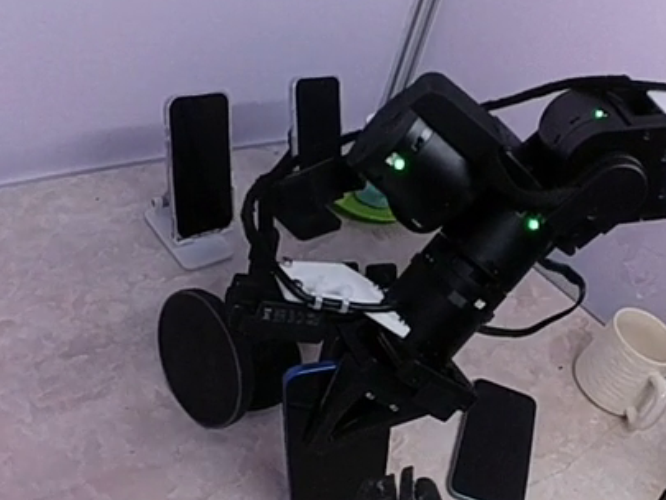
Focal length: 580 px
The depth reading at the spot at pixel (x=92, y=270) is 0.572 metres.
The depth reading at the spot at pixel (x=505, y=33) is 0.817 metres.
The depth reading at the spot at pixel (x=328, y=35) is 0.843 metres.
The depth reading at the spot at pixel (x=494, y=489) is 0.469 metres.
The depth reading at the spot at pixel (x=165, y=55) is 0.703 metres.
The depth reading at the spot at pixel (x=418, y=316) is 0.320 metres.
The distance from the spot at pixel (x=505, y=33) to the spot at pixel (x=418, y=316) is 0.653 metres.
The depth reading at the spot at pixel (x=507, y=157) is 0.287 metres.
